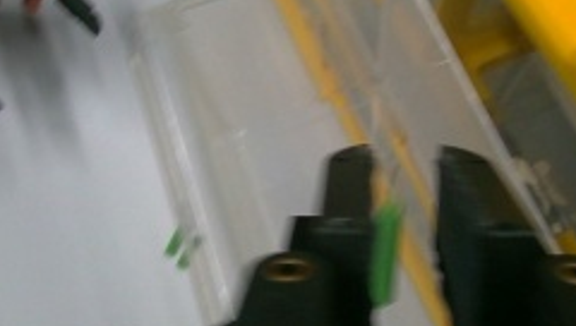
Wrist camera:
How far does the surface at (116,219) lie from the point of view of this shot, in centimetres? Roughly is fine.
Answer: 43 centimeters
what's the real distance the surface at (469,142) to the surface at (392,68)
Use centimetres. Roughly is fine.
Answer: 6 centimeters
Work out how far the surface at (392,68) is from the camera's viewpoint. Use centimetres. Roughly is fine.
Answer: 18 centimeters
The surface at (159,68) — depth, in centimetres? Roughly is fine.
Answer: 14 centimeters
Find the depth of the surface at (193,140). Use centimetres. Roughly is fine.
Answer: 13 centimeters
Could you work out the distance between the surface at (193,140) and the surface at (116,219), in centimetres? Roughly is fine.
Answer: 33 centimeters
